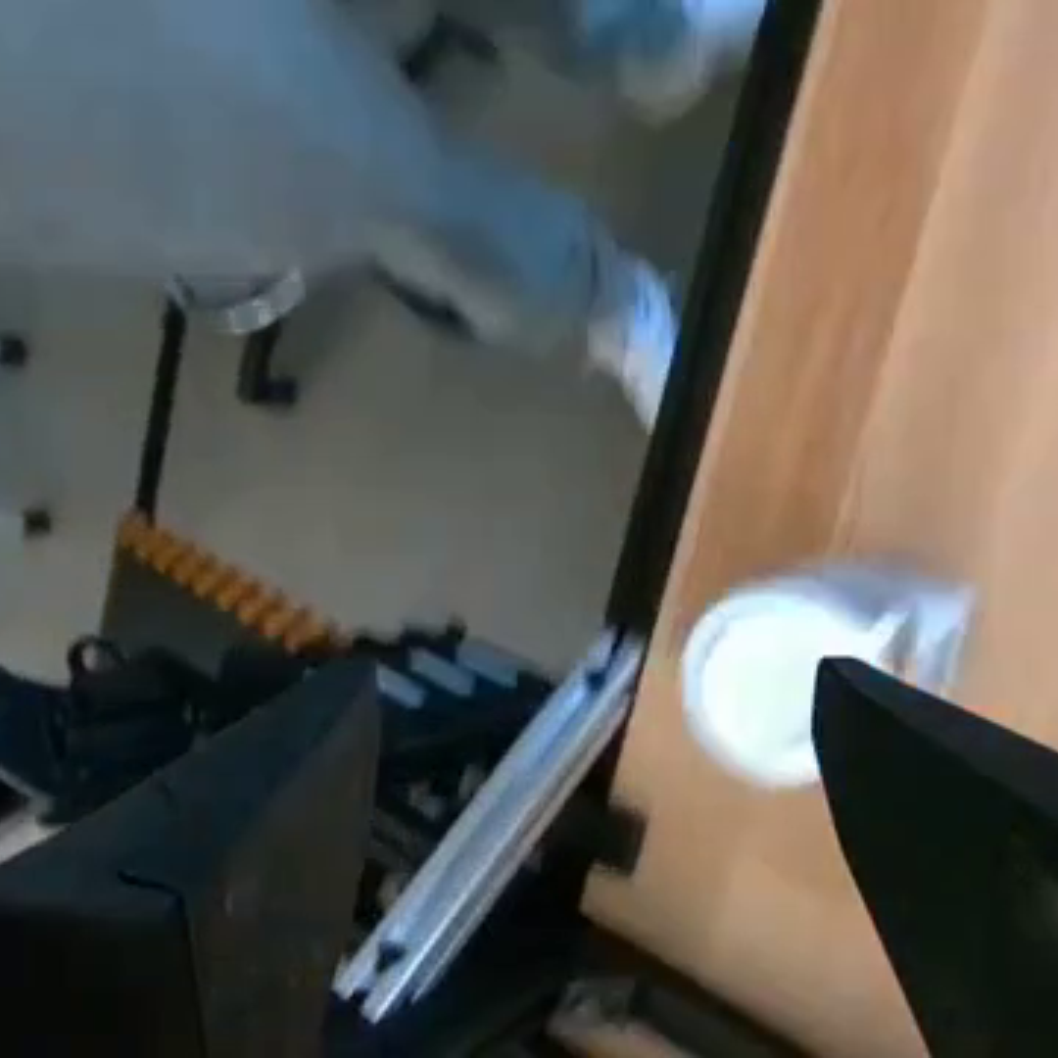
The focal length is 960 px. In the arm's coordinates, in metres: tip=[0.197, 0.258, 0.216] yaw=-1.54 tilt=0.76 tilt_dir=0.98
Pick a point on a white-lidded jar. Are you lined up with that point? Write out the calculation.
White-lidded jar: pixel (789, 671)
Where the gripper would land if lowered vertically: (1003, 626)
Gap right in the picture ≈ -0.023 m
Gap up in the picture ≈ -0.007 m
Picture right, in the arm's axes = (cos(yaw), sin(yaw)) = (cos(-1.54), sin(-1.54)) = (0.031, -1.000)
Picture up, in the arm's axes = (-sin(yaw), cos(yaw)) = (1.000, 0.031)
Move = gap right × picture right + gap up × picture up = -0.023 × (0.031, -1.000) + (-0.007) × (1.000, 0.031) = (-0.008, 0.023) m
New position = tip + move = (0.197, 0.258) + (-0.008, 0.023) = (0.189, 0.281) m
Length of the move = √((-0.008)² + 0.023²) = 0.024 m
Lined up (within 0.02 m)? 0.024 ≥ 0.02, so no
